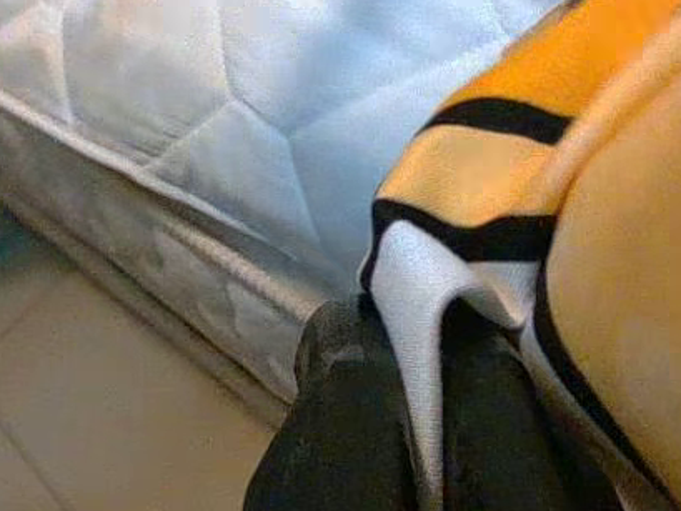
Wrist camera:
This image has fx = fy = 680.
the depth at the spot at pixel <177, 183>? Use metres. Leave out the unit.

0.305

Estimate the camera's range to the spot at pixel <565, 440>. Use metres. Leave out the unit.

0.063

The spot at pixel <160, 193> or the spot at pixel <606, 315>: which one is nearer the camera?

spot at pixel <606, 315>

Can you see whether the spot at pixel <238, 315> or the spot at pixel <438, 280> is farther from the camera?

spot at pixel <238, 315>

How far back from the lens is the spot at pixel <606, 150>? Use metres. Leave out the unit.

0.075

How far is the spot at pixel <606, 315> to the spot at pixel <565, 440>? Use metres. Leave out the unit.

0.015

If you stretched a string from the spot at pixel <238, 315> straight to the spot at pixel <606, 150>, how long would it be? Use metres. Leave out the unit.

0.304

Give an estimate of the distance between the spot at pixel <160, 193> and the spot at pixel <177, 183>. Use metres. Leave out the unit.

0.021

